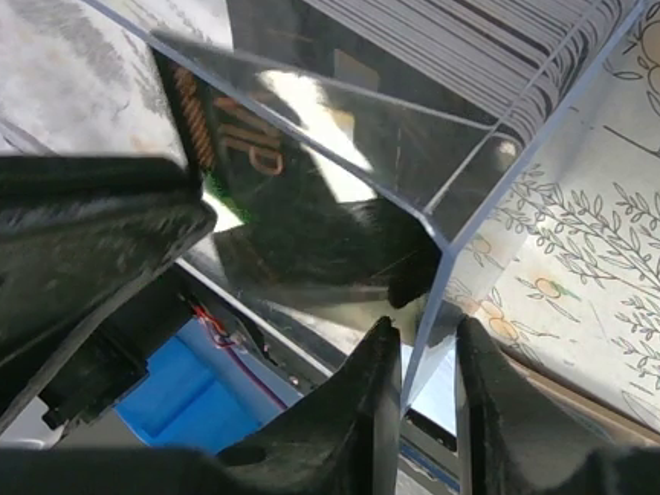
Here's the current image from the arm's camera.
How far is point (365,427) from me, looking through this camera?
8.5 centimeters

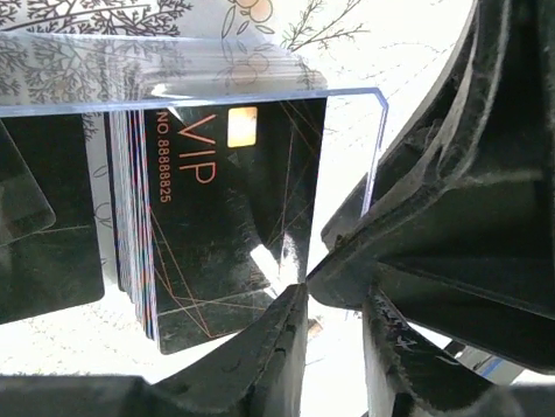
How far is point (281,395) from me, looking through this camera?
8.7 centimeters

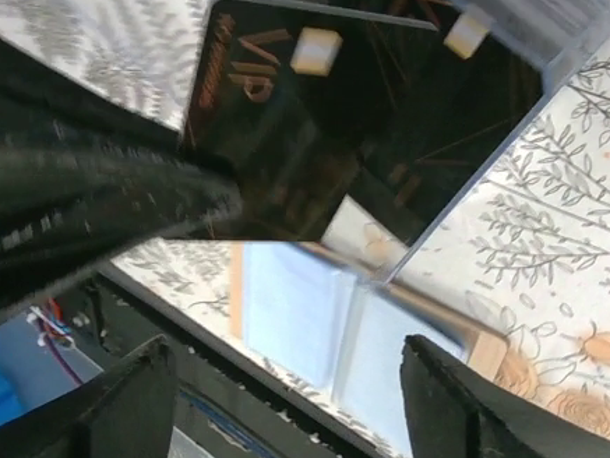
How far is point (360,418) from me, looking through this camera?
34.1 centimeters

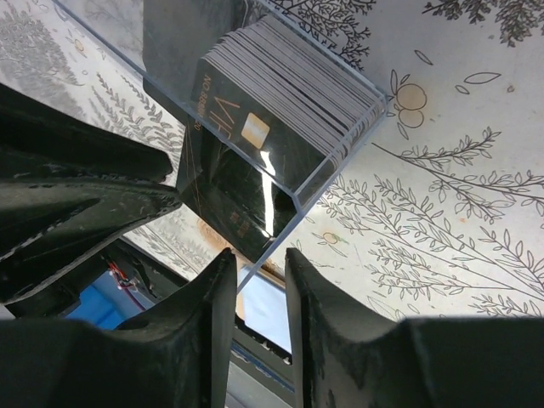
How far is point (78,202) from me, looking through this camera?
13.2 centimeters

